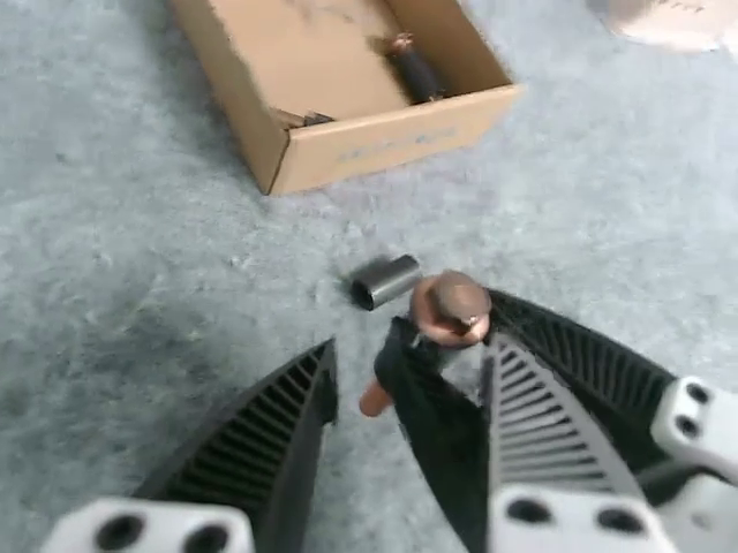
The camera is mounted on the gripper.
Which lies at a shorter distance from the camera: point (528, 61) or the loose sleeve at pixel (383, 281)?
loose sleeve at pixel (383, 281)
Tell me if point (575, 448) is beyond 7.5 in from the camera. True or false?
False
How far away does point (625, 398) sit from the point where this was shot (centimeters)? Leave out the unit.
10.6
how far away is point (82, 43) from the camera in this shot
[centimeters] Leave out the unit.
21.7
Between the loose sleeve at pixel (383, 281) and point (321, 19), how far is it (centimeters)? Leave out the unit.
14.0
